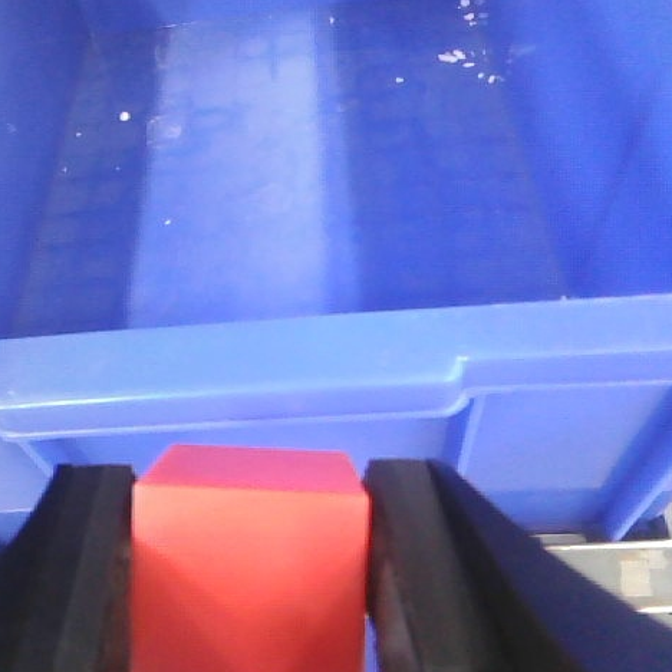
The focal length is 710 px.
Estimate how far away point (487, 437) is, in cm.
22.7
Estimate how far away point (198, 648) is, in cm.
7.4
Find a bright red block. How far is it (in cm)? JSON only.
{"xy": [249, 565], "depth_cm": 9.5}
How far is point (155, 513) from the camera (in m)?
0.095
